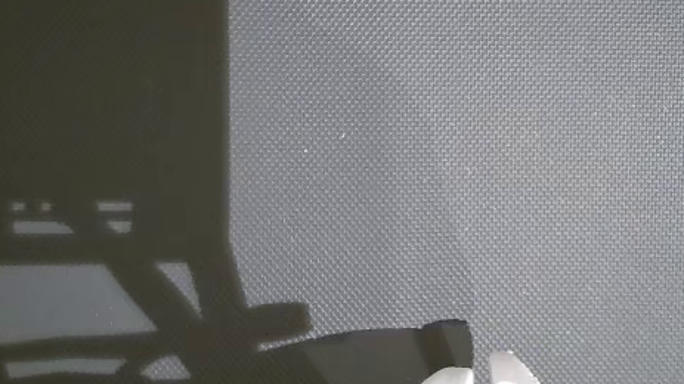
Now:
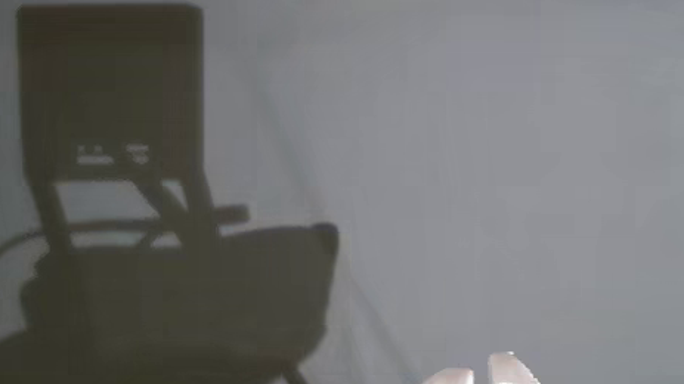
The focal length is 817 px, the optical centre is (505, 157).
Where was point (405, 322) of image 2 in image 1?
[476, 160]
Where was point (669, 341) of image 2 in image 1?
out of view
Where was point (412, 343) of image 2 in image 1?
[480, 199]
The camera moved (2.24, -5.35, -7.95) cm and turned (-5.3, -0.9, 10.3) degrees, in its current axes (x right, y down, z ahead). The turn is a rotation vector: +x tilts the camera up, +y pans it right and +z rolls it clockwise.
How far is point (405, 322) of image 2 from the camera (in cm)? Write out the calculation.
In image 1: (476, 160)
Lens distortion: small
Without the rotation = (476, 160) rotated by (5.3, 0.9, -10.3) degrees = (483, 89)
Disparity in y = 89 - 322 = -233 px
Pixels from centre = 89 - 157 = -68 px
Depth = (focal length * move down - pixels from centre * move ahead) / disparity = (817 * (-5.35) - (-68) * (-7.95)) / (-233) = (-4370.95 - 540.6) / (-233) = -4911.55 / (-233) = 21.1 cm
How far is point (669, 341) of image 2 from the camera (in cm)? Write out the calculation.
In image 1: out of view, so can't triangulate
Depth ≈ 20.9 cm
